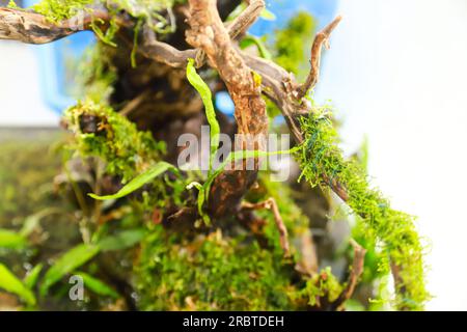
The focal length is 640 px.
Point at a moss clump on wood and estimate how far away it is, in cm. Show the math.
Position in the image: (365, 204)
Edges: (305, 117), (428, 298)
Apparent size = sqrt((428 - 305)^2 + (298 - 117)^2) = 219 px
Real size: about 10.7 cm
Distance = focal length * real size / apparent size = 640 * 10.7 / 219 = 31.3 cm
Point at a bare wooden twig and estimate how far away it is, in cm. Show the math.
Position in the image: (317, 57)
Edges: (300, 99), (338, 16)
Apparent size = sqrt((338 - 300)^2 + (99 - 16)^2) = 91 px
Real size: about 3.9 cm
Distance = focal length * real size / apparent size = 640 * 3.9 / 91 = 27.4 cm
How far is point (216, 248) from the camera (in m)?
0.384
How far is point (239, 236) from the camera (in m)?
0.399
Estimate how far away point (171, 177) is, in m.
0.353
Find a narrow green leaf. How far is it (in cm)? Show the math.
Position in the image: (208, 107)
Edges: (192, 59), (210, 171)
Apparent size = sqrt((210 - 192)^2 + (171 - 59)^2) = 113 px
Real size: about 5.0 cm
Distance = focal length * real size / apparent size = 640 * 5.0 / 113 = 28.3 cm
